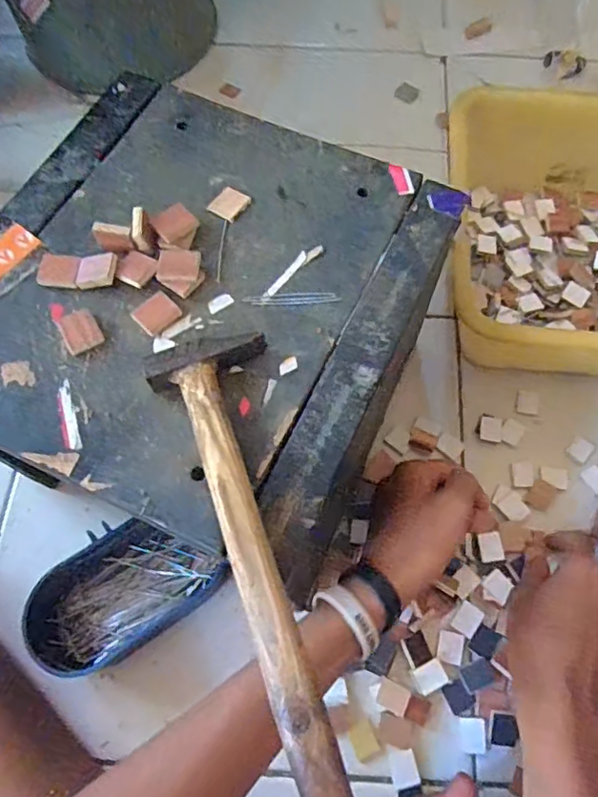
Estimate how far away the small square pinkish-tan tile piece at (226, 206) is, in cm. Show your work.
Edges: (239, 191), (218, 217)
Physical size ≈ 2.2 cm
Apparent size = sqrt((239 - 218)^2 + (217 - 191)^2) = 33 px
Focal length ≈ 580 px
Distance from the camera = focal length * physical size / apparent size = 580 * 2.2 / 33 = 38.7 cm
